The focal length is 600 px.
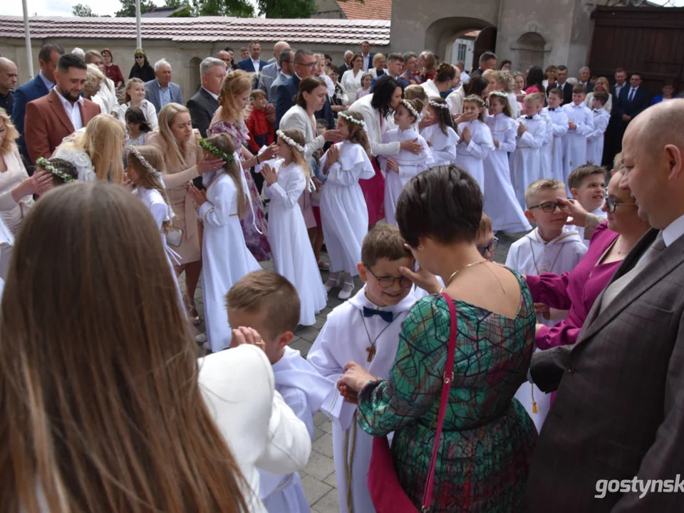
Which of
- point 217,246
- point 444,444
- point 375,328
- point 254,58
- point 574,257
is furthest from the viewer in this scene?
point 254,58

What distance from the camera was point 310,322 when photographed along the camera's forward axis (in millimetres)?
5508

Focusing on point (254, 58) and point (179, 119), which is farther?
point (254, 58)

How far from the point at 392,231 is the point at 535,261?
138 cm

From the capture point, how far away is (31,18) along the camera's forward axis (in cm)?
1897

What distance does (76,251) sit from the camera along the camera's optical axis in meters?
1.04

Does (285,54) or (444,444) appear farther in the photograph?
(285,54)

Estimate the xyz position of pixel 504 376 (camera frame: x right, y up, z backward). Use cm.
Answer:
(53, -39, -194)

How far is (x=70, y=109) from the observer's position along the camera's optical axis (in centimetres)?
574

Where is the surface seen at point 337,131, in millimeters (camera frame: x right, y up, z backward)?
(-47, 1300, -6292)

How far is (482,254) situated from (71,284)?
8.93 feet

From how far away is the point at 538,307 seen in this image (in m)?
3.04

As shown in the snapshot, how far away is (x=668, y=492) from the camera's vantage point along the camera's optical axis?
1.56m

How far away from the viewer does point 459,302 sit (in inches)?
72.4

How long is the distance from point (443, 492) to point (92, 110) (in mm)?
5329

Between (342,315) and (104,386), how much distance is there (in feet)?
5.97

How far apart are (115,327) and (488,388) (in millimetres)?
1251

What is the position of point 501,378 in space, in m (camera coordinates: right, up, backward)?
(0.51, -0.39, -1.93)

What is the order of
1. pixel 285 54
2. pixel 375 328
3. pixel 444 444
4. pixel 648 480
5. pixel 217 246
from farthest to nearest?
1. pixel 285 54
2. pixel 217 246
3. pixel 375 328
4. pixel 444 444
5. pixel 648 480

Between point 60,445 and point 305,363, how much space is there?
1.69m

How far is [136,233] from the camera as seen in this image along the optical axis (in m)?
1.08

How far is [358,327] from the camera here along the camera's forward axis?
2.81 metres

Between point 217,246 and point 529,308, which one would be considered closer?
point 529,308
